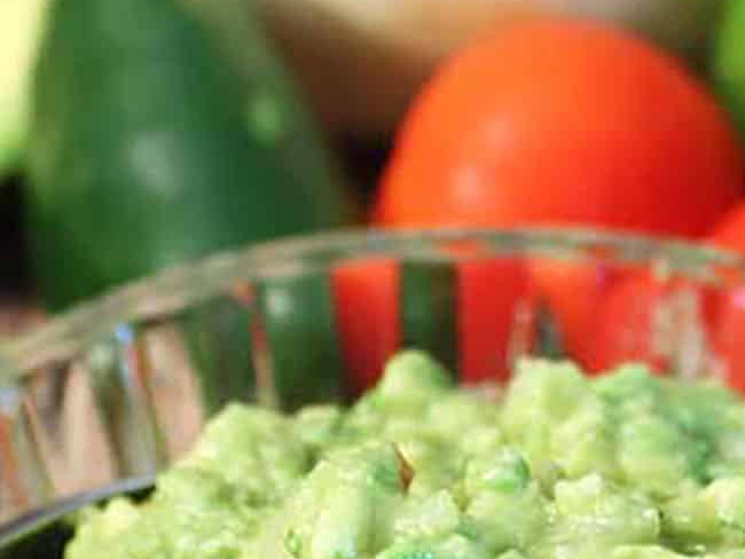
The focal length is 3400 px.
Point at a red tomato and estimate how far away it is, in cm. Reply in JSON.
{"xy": [563, 139], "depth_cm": 50.8}
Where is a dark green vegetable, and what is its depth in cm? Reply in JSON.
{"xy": [163, 123], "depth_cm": 52.3}
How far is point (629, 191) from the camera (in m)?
0.511
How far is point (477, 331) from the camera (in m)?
0.465
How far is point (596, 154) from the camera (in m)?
0.508
